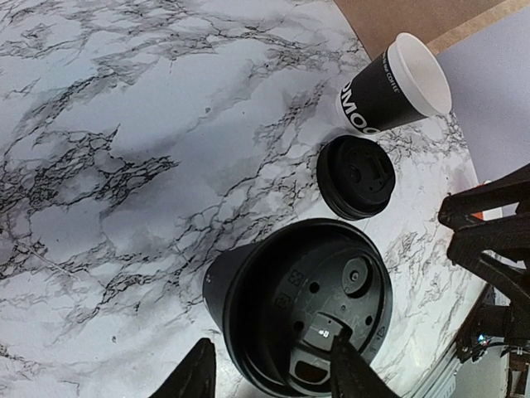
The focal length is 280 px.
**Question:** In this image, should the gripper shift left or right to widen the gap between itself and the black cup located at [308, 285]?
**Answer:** Left.

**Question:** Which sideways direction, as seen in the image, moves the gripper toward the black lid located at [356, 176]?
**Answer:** Right.

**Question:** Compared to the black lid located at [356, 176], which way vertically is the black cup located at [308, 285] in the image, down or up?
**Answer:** Down.

